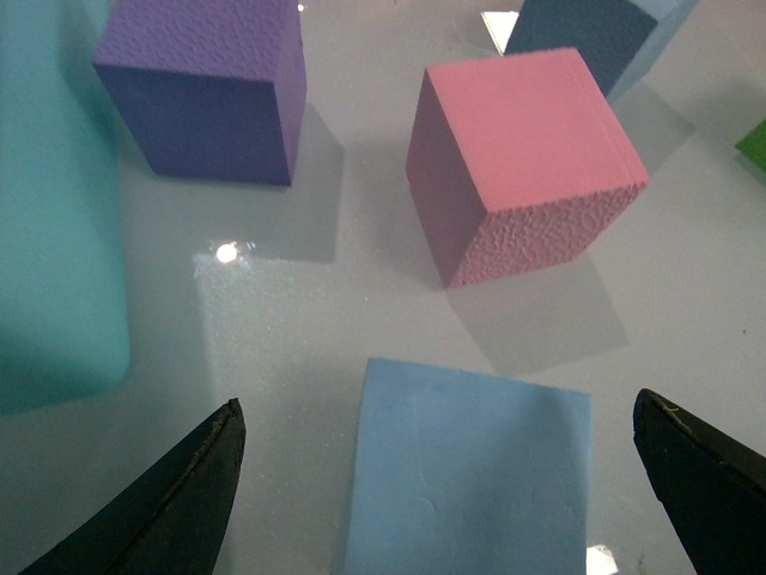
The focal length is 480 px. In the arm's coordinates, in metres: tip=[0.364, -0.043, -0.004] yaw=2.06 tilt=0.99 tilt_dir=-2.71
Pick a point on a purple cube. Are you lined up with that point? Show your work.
Purple cube: at (204, 77)
Where the gripper would land if it went straight down: (412, 411)
Error right in the image ~ -0.068 m
Error up in the image ~ 0.103 m
Image right, in the arm's axes = (cos(yaw), sin(yaw)) = (cos(2.06), sin(2.06)) = (-0.470, 0.883)
Image up, in the arm's axes = (-sin(yaw), cos(yaw)) = (-0.883, -0.470)
Move = error right * image right + error up * image up = -0.068 * (-0.470, 0.883) + 0.103 * (-0.883, -0.470) = (-0.059, -0.108) m
Target = tip + move = (0.364, -0.043) + (-0.059, -0.108) = (0.305, -0.151) m
Length of the move = sqrt((-0.059)**2 + (-0.108)**2) = 0.123 m
Lined up (within 0.02 m)? 0.123 >= 0.02, so no
